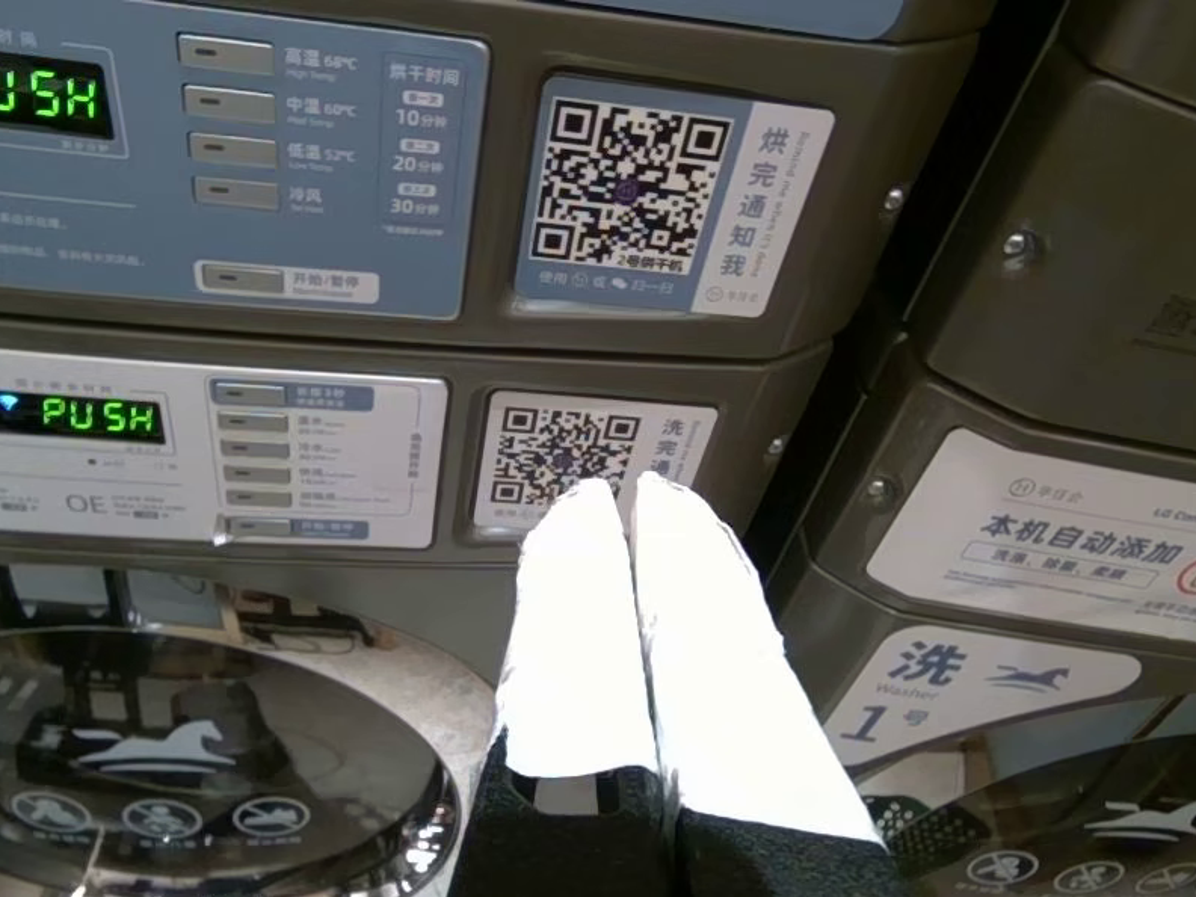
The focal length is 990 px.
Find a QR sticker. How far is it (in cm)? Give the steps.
Pixel: (631, 163)
Endpoints: (542, 176), (712, 199)
Apparent size = sqrt((712 - 542)**2 + (199 - 176)**2) = 172 px
Physical size ~ 6.2 cm
Depth = focal length * physical size / apparent size = 990 * 6.2 / 172 = 35.7 cm
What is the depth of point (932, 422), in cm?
44.1
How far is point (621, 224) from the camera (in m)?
0.35
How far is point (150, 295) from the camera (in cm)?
35.4
